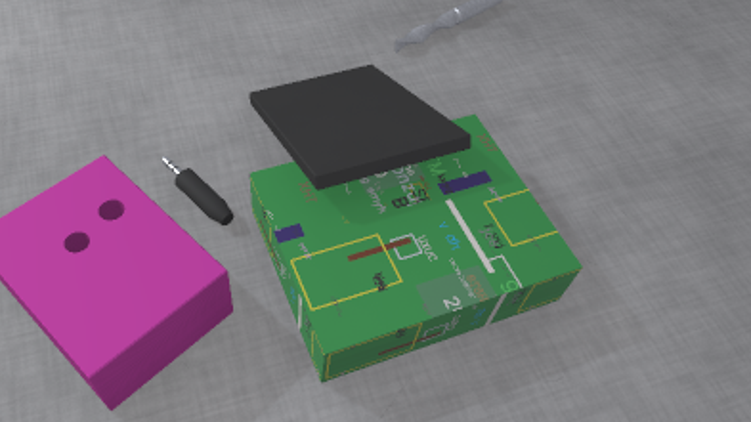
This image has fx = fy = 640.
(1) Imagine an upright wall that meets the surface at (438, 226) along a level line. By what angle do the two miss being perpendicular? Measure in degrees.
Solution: ~0 deg
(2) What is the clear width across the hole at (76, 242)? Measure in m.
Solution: ~0.01 meters
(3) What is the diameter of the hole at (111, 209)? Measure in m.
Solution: ~0.01 meters
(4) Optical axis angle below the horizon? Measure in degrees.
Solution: ~53 deg
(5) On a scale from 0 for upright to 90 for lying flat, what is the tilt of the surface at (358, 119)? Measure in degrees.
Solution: ~67 deg
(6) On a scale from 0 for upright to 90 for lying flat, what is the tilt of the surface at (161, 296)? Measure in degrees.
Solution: ~90 deg
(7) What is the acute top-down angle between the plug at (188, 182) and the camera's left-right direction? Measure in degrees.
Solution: ~44 deg
